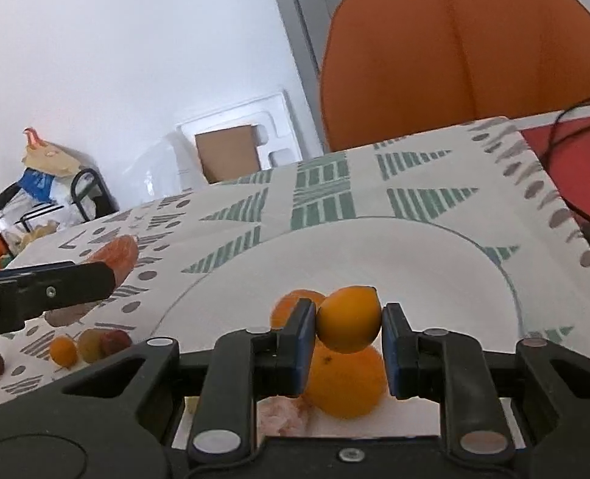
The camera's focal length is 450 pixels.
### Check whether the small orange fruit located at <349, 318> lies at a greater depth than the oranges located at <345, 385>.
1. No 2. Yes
1

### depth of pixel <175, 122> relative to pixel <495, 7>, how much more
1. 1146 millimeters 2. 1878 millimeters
1

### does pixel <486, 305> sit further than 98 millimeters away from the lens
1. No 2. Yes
2

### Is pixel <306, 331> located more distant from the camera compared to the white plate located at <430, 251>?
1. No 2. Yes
1

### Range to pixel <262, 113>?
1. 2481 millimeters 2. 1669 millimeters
2

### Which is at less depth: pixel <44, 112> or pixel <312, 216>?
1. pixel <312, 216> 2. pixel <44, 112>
1

